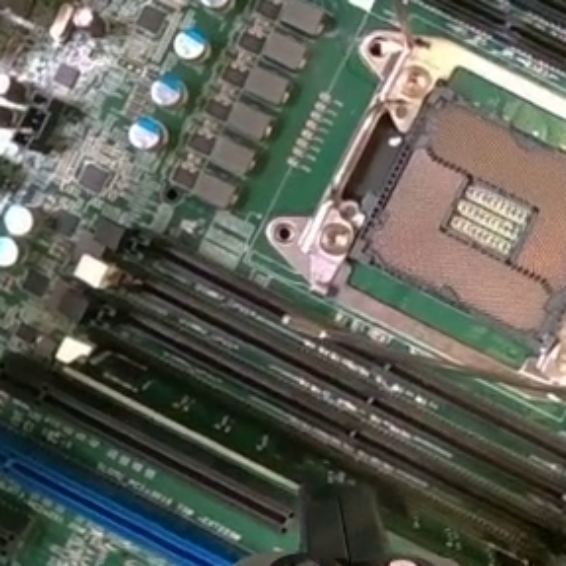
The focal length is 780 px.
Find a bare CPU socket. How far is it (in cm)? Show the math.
Location: (499, 221)
Endpoints: (451, 302), (529, 136)
Apparent size = √((529 − 451)² + (302 − 136)²) = 183 px
Physical size ≈ 4.9 cm
Depth = focal length × physical size ÷ apparent size = 780 × 4.9 ÷ 183 = 20.9 cm
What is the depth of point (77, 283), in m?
0.211
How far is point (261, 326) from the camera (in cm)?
21.2
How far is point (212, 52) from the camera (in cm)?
21.2
